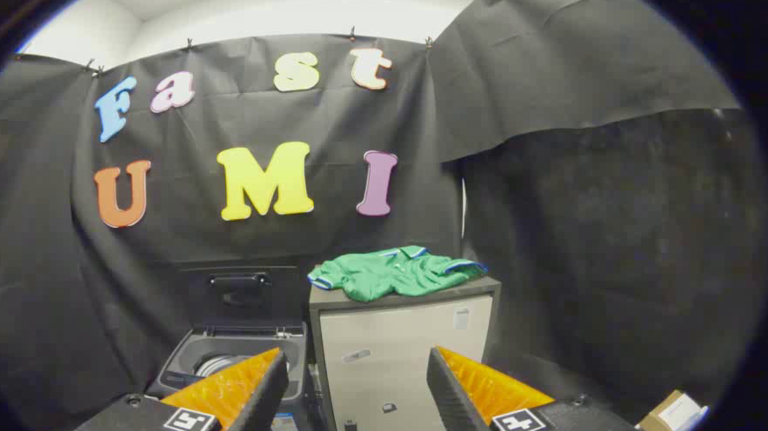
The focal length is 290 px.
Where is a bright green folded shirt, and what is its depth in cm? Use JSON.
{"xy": [392, 272], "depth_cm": 61.6}
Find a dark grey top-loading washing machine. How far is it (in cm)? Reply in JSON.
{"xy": [230, 355], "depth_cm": 76.4}
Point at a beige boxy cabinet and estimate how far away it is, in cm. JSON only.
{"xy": [398, 379], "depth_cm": 60.2}
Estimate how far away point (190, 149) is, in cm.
92.5
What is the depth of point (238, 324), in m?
0.863
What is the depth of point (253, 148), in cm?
99.1
